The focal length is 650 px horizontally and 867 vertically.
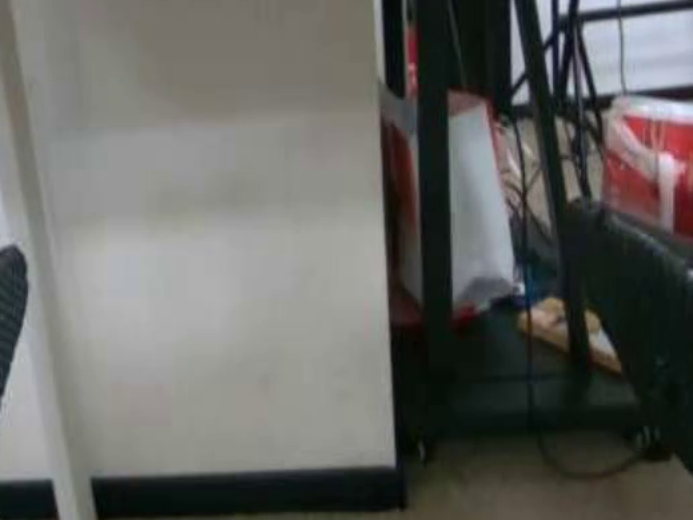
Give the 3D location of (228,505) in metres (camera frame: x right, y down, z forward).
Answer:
(-0.169, 0.263, 0.938)

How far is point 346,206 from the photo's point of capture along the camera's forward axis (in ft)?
2.75

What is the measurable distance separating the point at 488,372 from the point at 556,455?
127 millimetres

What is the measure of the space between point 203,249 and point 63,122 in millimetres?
221

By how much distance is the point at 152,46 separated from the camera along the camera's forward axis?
0.77 metres

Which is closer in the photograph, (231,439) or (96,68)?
(96,68)

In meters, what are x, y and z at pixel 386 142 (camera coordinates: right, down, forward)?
(0.064, -0.147, 1.102)

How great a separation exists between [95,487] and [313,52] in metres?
0.56

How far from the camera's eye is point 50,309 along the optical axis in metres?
0.77

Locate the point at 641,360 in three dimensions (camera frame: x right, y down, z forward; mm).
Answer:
(44, 11, 109)

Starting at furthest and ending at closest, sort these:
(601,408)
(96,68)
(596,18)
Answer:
(596,18), (601,408), (96,68)

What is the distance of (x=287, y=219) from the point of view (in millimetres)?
838

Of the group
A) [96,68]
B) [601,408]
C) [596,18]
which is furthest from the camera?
[596,18]

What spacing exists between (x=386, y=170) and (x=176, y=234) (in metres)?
0.42

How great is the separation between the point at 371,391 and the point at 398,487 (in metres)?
0.11

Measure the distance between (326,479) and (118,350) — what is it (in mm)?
318

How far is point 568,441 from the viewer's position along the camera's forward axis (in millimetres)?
1071

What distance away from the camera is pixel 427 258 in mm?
990

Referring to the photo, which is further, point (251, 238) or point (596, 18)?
point (596, 18)

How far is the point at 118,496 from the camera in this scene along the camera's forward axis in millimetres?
925

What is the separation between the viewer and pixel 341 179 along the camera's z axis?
32.62 inches

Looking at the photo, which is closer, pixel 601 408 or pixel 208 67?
pixel 208 67

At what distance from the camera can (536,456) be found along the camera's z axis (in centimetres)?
104.1
